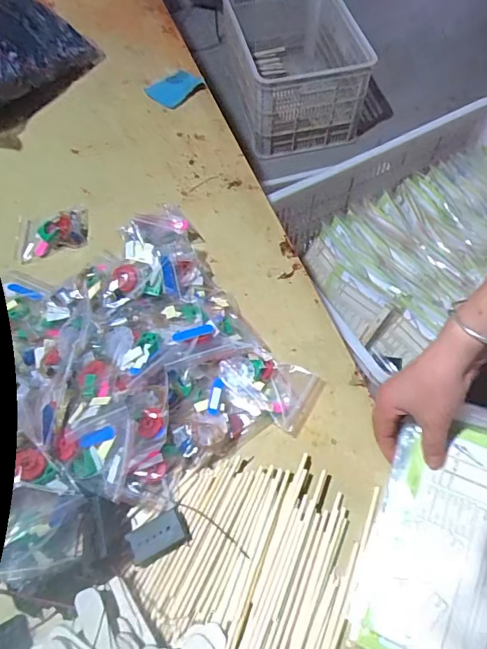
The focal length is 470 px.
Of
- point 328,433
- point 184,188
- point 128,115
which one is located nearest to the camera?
point 328,433

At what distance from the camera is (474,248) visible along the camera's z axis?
2.999 ft

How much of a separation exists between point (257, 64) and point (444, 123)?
1379mm

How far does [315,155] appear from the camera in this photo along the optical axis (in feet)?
6.05

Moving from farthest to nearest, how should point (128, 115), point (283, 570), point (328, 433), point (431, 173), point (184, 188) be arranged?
point (431, 173), point (128, 115), point (184, 188), point (328, 433), point (283, 570)

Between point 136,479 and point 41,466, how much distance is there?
99 millimetres

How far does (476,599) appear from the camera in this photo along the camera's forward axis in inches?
16.55

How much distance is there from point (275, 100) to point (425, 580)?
1571 mm

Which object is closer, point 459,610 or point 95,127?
point 459,610

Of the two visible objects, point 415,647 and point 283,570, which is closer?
point 415,647

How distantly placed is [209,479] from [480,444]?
0.936ft

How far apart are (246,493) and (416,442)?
0.19 metres

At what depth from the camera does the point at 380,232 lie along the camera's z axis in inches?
37.74

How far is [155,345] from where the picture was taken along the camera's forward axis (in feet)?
1.77

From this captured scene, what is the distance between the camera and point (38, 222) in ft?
2.29

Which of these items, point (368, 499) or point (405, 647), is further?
point (368, 499)

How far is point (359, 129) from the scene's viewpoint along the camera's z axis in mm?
1847

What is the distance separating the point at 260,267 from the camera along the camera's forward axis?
65.8 centimetres

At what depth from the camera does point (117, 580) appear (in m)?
0.46

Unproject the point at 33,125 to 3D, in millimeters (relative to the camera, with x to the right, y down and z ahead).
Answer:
(-350, -331, 787)

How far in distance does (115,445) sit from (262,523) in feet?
0.56

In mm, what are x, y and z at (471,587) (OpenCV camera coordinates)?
(206, 237, 426)

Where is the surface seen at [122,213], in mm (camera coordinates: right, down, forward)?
(-180, -166, 702)
